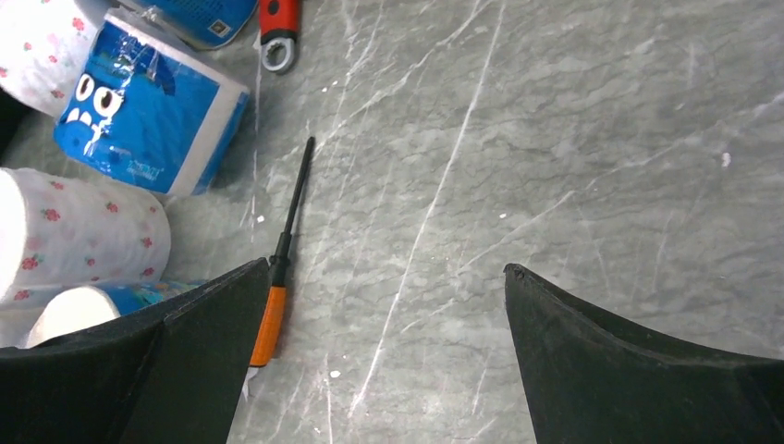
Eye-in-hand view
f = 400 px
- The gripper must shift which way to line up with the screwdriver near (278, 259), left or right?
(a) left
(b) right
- a
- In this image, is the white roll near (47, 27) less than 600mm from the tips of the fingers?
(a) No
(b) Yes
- b
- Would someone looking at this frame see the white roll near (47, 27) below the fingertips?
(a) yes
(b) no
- b
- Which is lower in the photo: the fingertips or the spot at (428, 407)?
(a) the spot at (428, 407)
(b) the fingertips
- a
